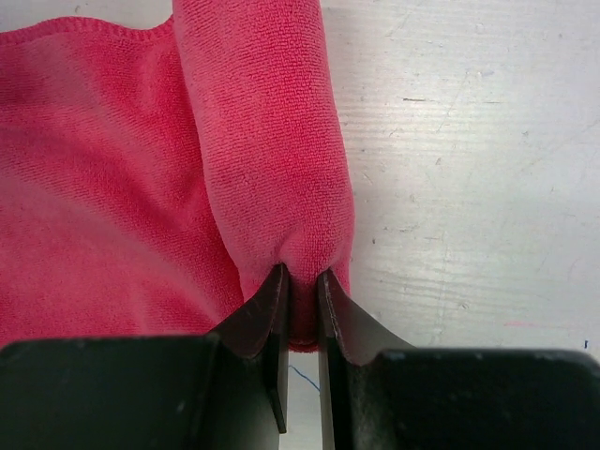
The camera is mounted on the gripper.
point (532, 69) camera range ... 16.0 centimeters
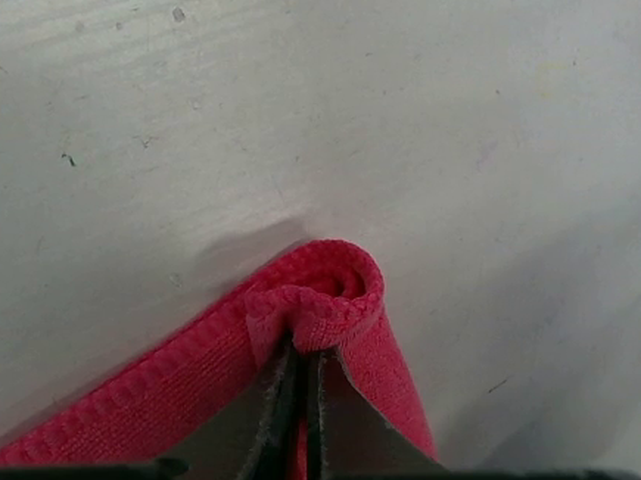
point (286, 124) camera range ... 14.6 centimeters
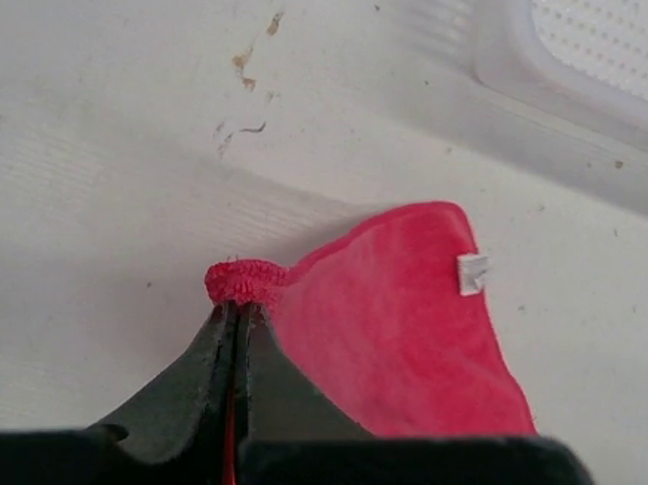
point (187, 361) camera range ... 10.2 centimeters
